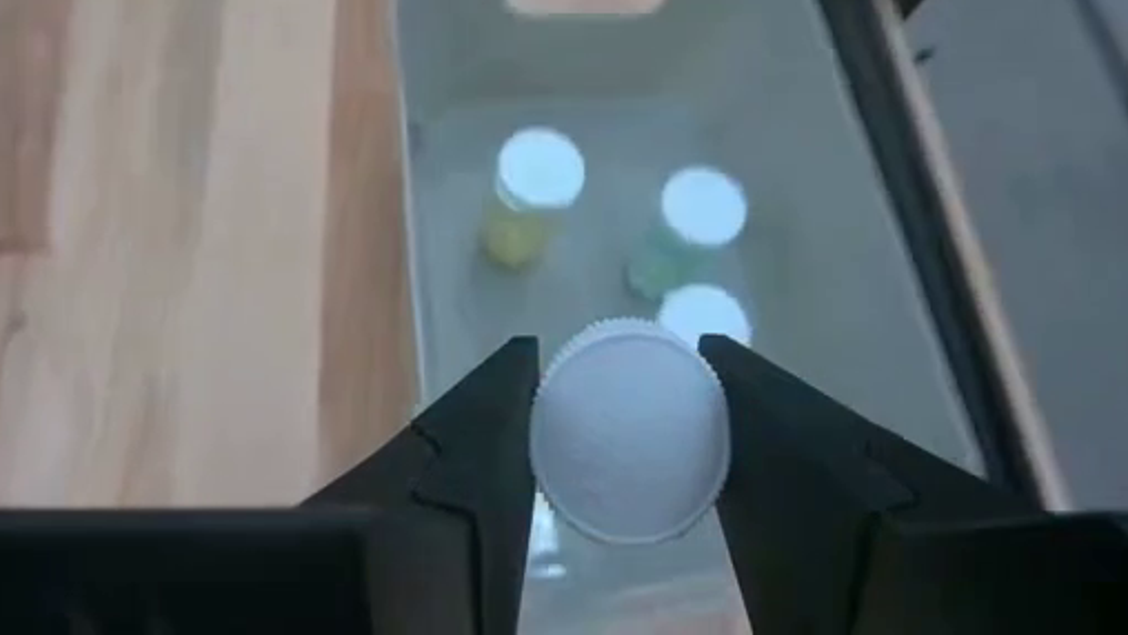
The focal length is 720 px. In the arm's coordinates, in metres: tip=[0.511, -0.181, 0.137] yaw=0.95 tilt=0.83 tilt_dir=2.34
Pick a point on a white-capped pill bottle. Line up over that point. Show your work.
White-capped pill bottle: at (631, 434)
Where the gripper would land: (619, 360)
Error right in the image: about -0.004 m
Error up in the image: about -0.014 m
Image right, in the arm's axes = (cos(yaw), sin(yaw)) = (cos(0.95), sin(0.95)) = (0.582, 0.813)
Image up, in the arm's axes = (-sin(yaw), cos(yaw)) = (-0.813, 0.582)
Move = error right * image right + error up * image up = -0.004 * (0.582, 0.813) + (-0.014) * (-0.813, 0.582) = (0.009, -0.011) m
Target = tip + move = (0.511, -0.181) + (0.009, -0.011) = (0.520, -0.192) m
Distance to move = sqrt(0.009^2 + (-0.011)^2) = 0.014 m
Already lined up (within 0.02 m)? 0.014 < 0.02, so yes
